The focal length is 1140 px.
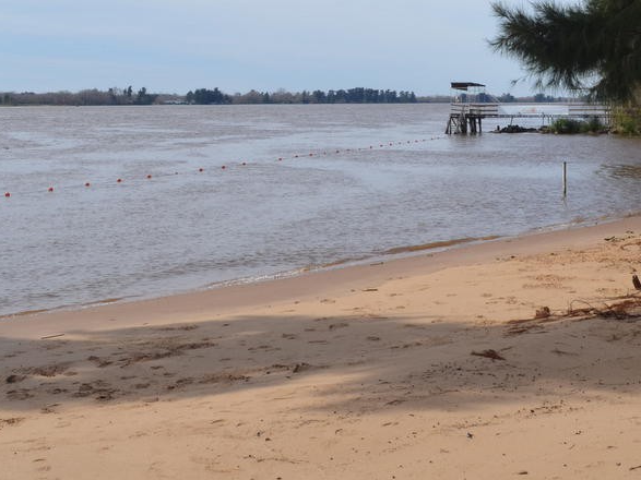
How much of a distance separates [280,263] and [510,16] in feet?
27.0

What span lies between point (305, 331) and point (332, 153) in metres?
40.1

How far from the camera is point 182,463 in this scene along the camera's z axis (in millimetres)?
5375

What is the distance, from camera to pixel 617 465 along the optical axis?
487 centimetres

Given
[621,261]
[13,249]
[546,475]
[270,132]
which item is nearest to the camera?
[546,475]

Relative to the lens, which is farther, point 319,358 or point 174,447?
point 319,358

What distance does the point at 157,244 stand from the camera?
1883cm

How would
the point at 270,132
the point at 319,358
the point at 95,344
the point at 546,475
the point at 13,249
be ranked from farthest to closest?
the point at 270,132, the point at 13,249, the point at 95,344, the point at 319,358, the point at 546,475

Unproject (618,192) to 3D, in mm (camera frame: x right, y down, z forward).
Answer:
(6960, -1111, 26199)

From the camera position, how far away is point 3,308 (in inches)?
515

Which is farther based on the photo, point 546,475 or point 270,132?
point 270,132

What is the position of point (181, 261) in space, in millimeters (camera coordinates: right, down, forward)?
(-1991, 309, 16790)

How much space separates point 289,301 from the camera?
11476mm

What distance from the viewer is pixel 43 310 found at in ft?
41.7

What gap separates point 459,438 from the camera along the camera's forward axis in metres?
5.43

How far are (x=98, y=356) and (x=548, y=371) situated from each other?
365 cm

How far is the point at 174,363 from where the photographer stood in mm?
8130

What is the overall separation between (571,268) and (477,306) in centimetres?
231

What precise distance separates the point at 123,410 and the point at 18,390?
1.22 meters

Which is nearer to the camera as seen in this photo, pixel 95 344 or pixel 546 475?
pixel 546 475

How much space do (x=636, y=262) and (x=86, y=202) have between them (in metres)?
18.2

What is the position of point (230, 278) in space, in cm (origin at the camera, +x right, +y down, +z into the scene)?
(-113, 50, 1479)

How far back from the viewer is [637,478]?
15.4ft
